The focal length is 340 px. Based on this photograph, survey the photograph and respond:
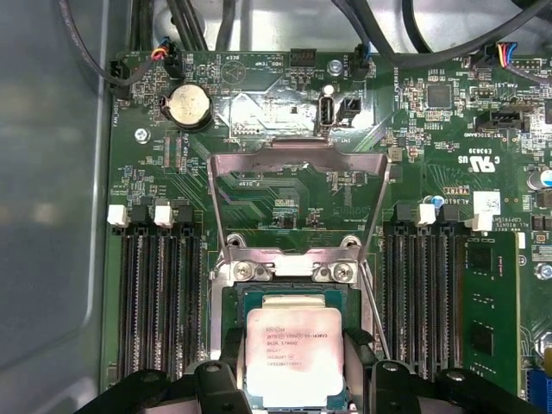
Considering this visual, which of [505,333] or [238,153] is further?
[238,153]

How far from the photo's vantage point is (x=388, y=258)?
0.16m

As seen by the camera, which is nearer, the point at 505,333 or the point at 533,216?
the point at 505,333

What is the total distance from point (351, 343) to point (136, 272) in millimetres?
102

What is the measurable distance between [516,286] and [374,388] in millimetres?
73

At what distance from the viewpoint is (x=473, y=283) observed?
0.15 m

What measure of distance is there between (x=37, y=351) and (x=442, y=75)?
212 mm

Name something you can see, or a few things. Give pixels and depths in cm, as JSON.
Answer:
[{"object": "cpu cover", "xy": [298, 148], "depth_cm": 16.6}]

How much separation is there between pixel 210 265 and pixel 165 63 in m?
0.10

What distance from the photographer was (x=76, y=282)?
146 mm

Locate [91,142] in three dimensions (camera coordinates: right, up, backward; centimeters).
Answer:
(-8.4, 3.2, -15.7)

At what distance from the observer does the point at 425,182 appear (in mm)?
166

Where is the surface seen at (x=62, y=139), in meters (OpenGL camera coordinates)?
(-0.085, 0.029, -0.136)

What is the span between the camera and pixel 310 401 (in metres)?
0.15

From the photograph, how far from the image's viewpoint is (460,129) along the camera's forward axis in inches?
6.59

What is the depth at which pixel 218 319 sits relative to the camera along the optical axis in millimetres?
160

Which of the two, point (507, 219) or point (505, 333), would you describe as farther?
point (507, 219)

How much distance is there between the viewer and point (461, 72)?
0.17m
